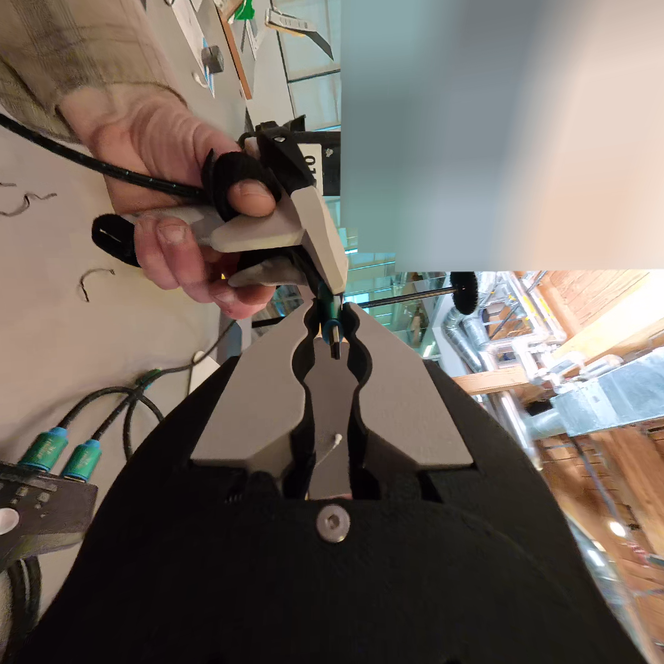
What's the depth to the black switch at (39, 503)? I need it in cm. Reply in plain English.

The distance between the lens and the black switch at (39, 503) is 18.6 centimeters.

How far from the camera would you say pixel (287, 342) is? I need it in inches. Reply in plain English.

The distance from the camera to pixel (287, 342) is 4.0 inches.

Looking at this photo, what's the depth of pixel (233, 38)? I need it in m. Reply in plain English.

From the lens, pixel (233, 38) is about 1.328 meters away.

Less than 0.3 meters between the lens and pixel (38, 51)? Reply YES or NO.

YES

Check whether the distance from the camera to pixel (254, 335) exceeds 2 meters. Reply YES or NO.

YES

